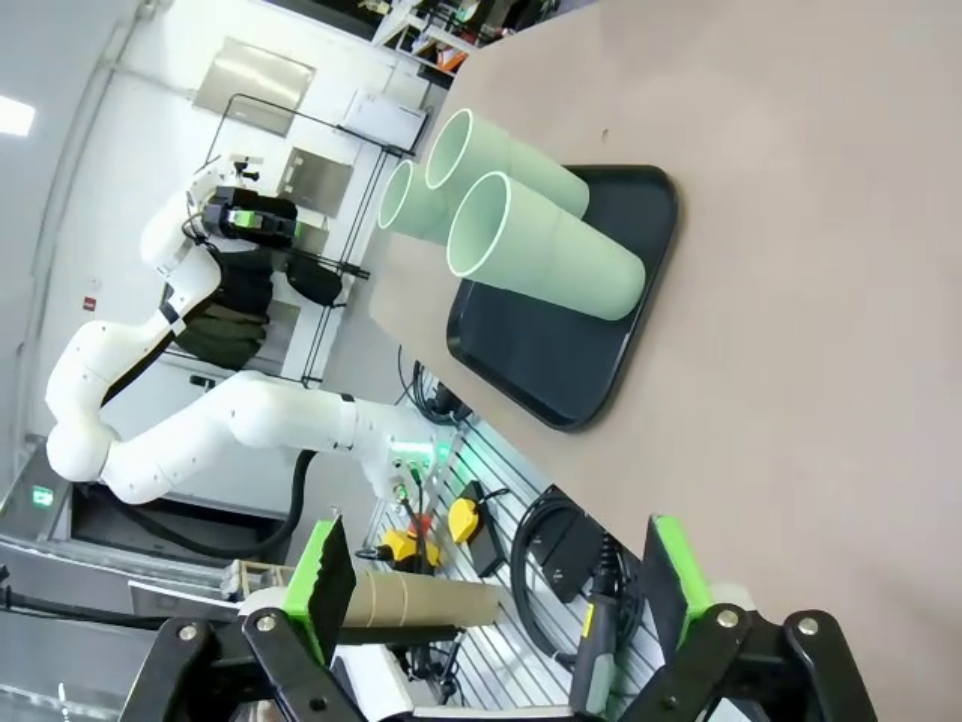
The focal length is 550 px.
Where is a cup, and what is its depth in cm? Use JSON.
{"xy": [513, 241], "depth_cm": 37.9}
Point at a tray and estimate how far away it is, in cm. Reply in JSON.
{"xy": [549, 357], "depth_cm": 55.4}
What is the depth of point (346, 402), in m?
0.941
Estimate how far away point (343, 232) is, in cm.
413.7
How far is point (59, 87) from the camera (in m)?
2.188
